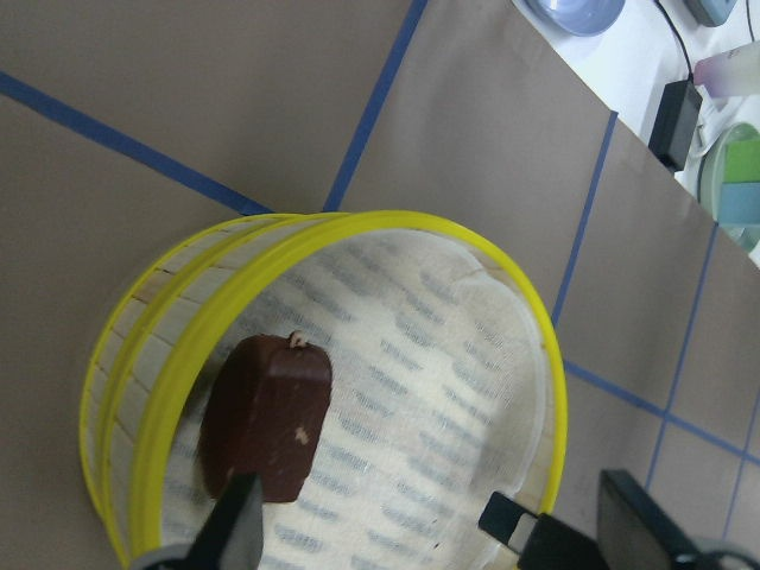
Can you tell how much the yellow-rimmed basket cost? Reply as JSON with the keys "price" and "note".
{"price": null, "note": "The price can't be told from the photo."}

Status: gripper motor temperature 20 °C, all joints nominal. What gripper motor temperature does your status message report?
The gripper motor temperature is reported as 20 °C.

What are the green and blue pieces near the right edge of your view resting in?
A pale green bowl

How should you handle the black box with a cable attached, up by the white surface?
Grip it by its body and avoid tugging on the cable.

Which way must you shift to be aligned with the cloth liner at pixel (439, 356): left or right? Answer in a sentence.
With respect to the fingers, the cloth liner at pixel (439, 356) is located on the right.

